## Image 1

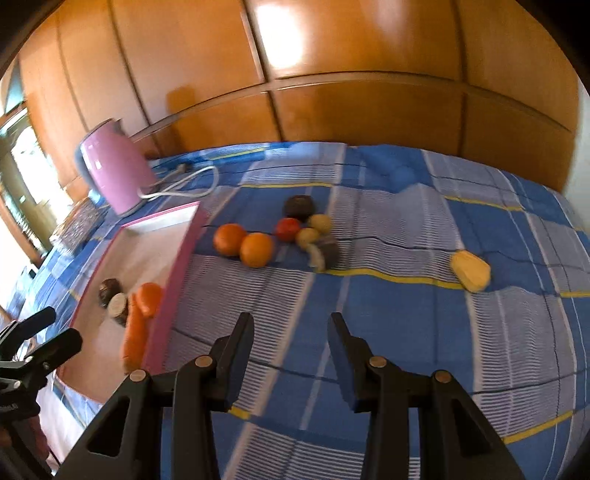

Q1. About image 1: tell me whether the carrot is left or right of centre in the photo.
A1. Left

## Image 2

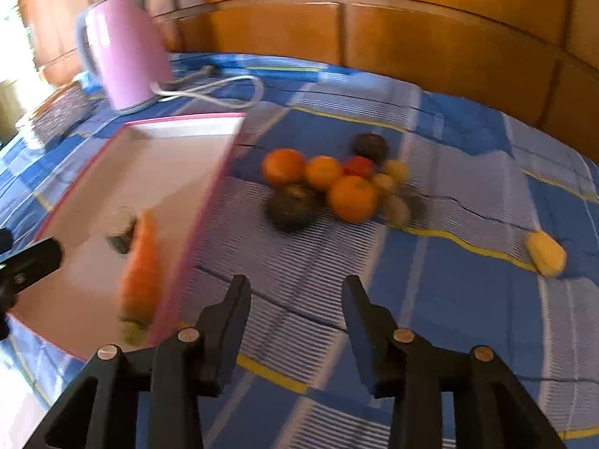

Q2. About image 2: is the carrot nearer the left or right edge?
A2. Left

